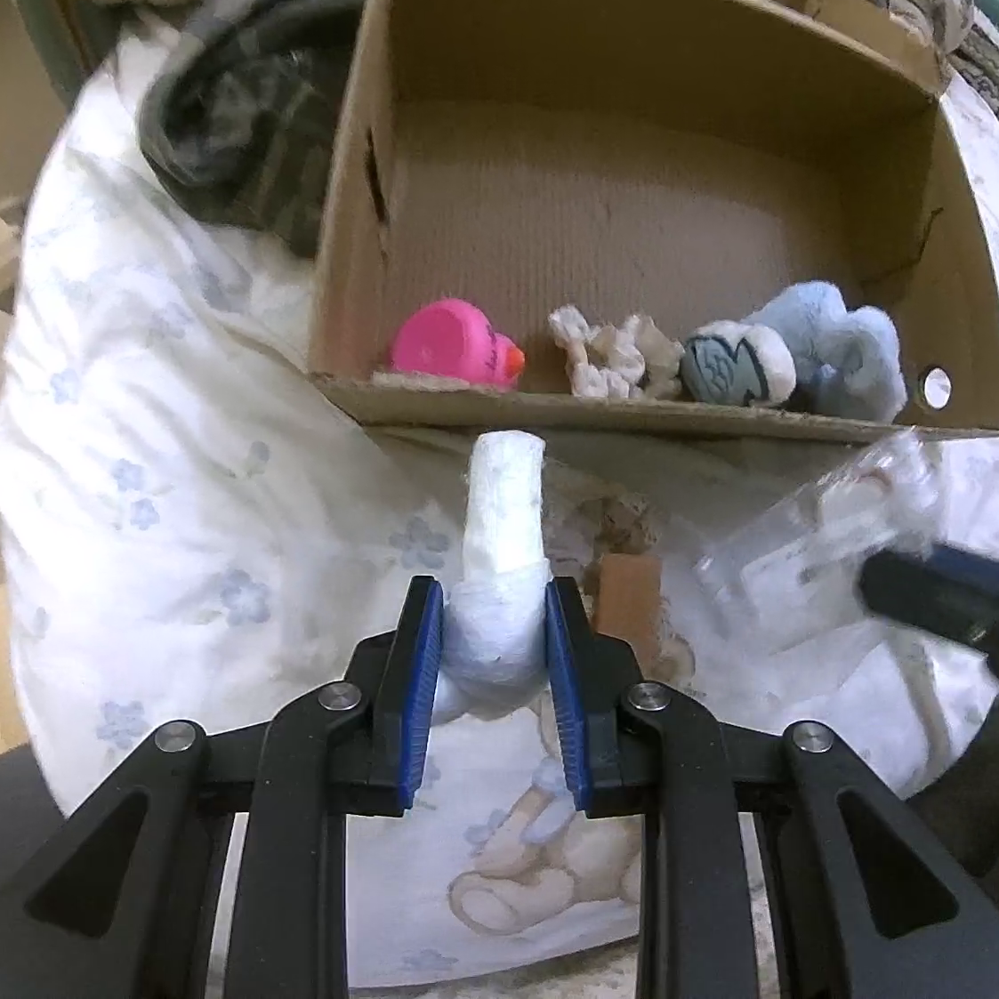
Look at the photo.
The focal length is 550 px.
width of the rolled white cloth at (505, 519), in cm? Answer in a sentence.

The true width of the rolled white cloth at (505, 519) is 1.9cm.

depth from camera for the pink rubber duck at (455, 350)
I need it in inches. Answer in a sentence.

Measured from the camera, the pink rubber duck at (455, 350) is 7.7in away.

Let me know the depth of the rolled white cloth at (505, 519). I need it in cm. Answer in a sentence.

From the viewpoint of this photo, the rolled white cloth at (505, 519) is 12.2cm away.

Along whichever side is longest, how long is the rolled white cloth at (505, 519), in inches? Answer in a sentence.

The actual length of the rolled white cloth at (505, 519) is close to 2.6in.

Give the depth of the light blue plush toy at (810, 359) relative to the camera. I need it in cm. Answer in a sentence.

The camera sees the light blue plush toy at (810, 359) at a depth of 19.5cm.

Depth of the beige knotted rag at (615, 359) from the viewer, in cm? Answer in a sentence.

In this image, the depth of the beige knotted rag at (615, 359) is roughly 21.2cm.

